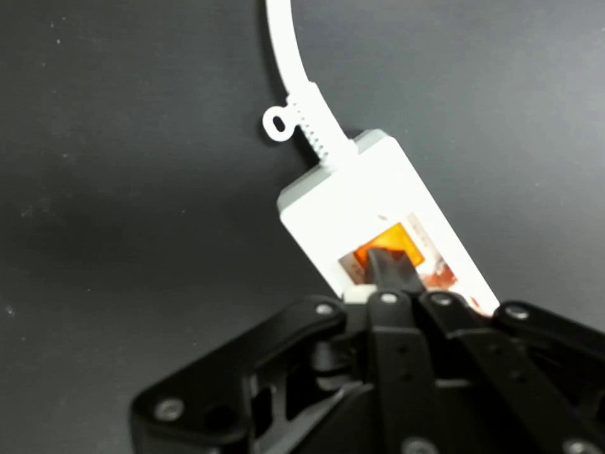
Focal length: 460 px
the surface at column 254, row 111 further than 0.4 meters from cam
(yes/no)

no

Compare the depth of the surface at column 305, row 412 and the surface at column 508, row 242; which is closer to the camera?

the surface at column 305, row 412

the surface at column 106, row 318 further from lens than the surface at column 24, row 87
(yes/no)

yes

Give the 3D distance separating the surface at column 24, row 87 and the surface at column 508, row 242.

0.22 meters

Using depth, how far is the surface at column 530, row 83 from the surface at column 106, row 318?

0.21 meters

